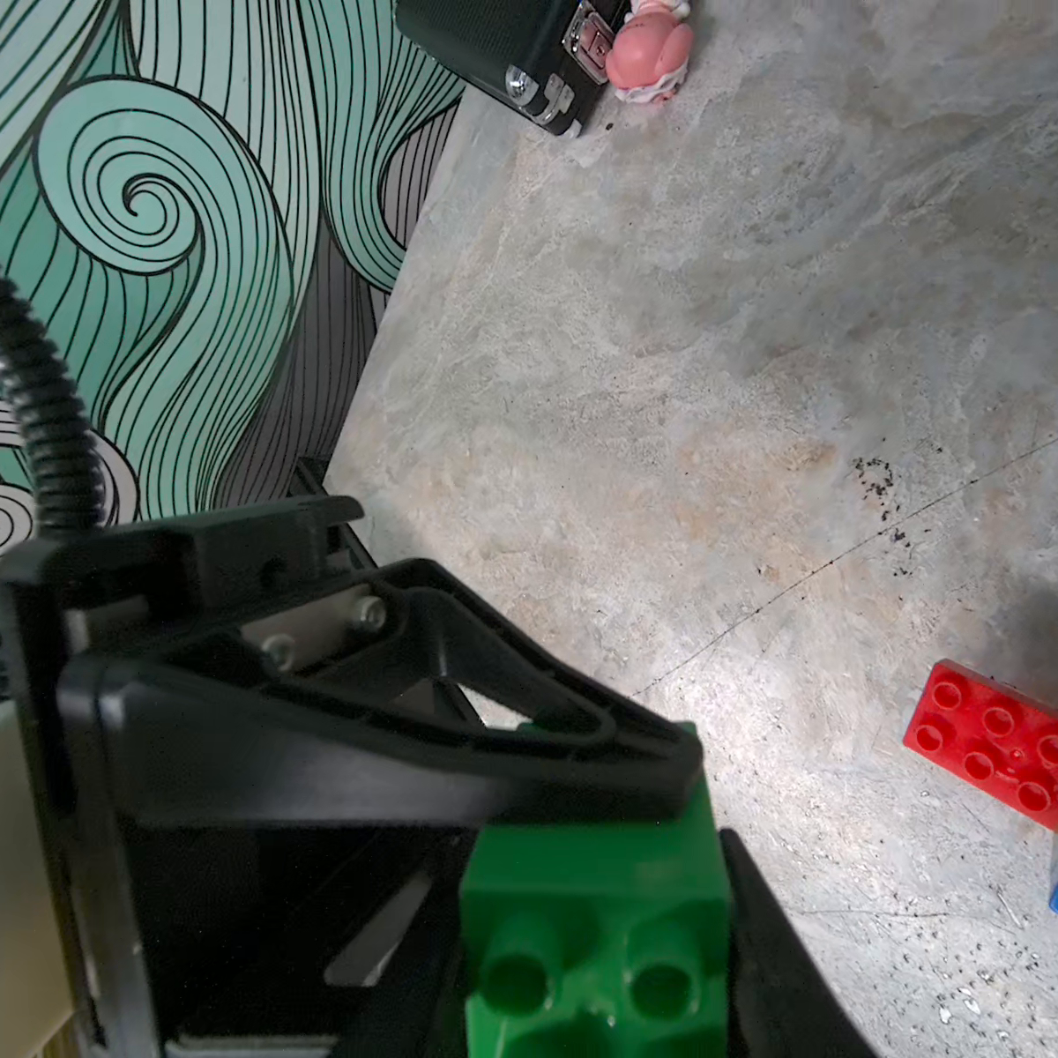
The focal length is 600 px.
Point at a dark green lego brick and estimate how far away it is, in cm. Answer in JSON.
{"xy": [596, 909], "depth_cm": 7.3}
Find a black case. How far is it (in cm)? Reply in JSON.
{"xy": [525, 49], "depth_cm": 37.5}
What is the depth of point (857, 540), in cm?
28.8
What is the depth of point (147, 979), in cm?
8.8
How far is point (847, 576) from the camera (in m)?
0.289
